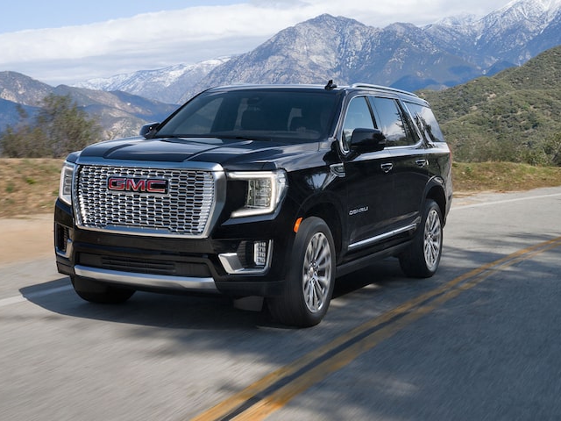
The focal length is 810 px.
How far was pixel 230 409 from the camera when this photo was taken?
4.31m

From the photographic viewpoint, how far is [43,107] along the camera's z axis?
64.6 ft

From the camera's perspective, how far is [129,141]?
259 inches

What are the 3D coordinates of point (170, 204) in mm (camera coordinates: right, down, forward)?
(-776, -40, 5683)

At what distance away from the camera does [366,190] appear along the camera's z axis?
23.3 feet

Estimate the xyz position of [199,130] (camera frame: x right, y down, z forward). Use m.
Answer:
(-0.73, -0.72, 7.23)

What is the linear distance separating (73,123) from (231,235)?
14985 mm

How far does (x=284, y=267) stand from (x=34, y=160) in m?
11.7

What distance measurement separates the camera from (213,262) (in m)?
5.62

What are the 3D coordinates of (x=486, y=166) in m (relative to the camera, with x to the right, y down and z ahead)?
(6.95, -1.49, 27.26)

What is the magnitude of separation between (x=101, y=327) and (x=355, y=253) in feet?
7.40

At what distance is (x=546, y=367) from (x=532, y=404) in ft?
2.68

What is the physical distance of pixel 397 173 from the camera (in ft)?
25.7

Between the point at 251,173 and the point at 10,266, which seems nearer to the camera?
the point at 251,173

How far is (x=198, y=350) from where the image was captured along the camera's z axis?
5.52m

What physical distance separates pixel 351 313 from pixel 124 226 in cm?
214

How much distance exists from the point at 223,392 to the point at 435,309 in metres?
2.98

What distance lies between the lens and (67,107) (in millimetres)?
19876

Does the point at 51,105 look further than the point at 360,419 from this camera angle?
Yes

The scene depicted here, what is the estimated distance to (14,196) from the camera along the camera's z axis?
1465cm

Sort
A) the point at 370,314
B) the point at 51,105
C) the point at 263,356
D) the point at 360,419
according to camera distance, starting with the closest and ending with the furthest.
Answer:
the point at 360,419 → the point at 263,356 → the point at 370,314 → the point at 51,105

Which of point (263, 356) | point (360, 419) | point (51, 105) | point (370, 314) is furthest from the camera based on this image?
point (51, 105)
